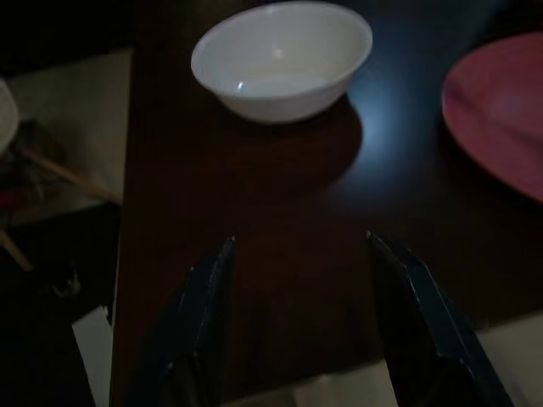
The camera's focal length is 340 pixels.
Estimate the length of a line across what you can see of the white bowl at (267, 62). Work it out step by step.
Physical span ≈ 14.6 cm
Endpoints: (190, 62), (363, 62)
Span in pixels = 363 − 190 = 173 px
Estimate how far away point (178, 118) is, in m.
0.329
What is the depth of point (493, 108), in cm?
26.5
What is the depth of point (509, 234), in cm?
20.6
